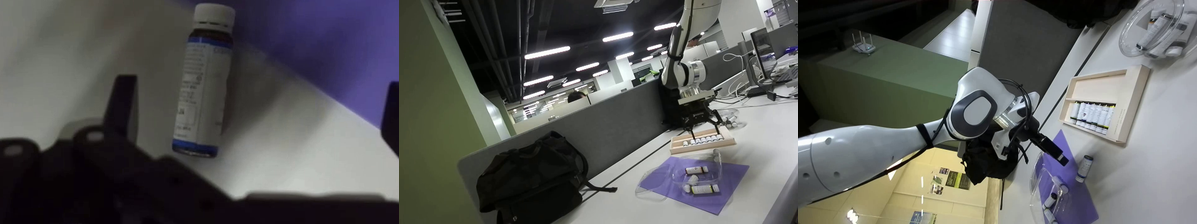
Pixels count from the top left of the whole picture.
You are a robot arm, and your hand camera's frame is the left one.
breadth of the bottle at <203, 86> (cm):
2.3
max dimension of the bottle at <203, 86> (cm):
7.8
